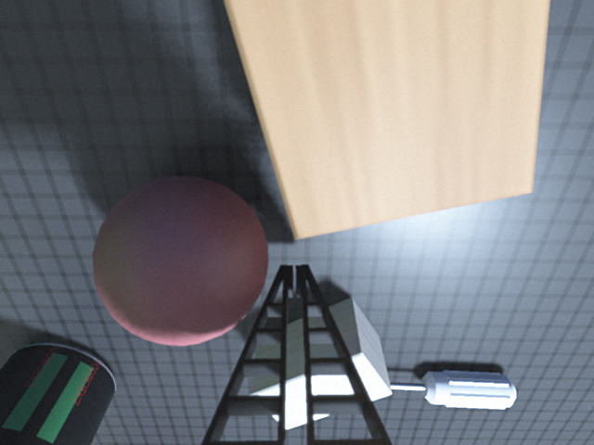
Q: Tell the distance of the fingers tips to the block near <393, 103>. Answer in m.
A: 0.086
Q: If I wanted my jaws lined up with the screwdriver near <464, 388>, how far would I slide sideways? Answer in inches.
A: right by 3.3
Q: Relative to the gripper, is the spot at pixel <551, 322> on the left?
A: No.
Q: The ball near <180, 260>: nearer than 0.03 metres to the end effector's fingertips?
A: No.
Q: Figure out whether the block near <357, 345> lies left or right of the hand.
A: right
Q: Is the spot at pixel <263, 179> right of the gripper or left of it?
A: left
